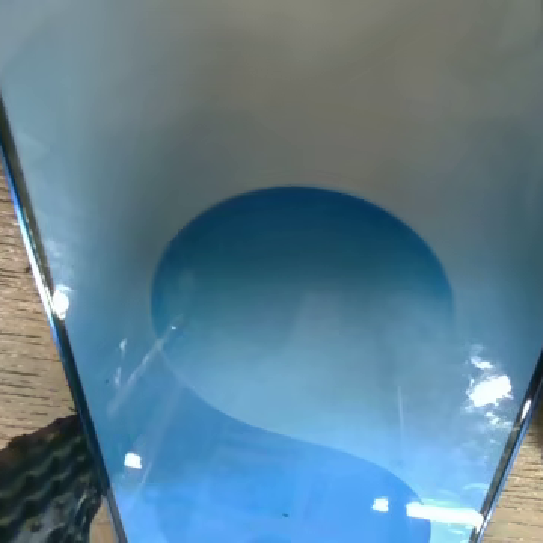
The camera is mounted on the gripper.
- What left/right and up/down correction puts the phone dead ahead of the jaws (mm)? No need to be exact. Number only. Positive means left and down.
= [2, -55]
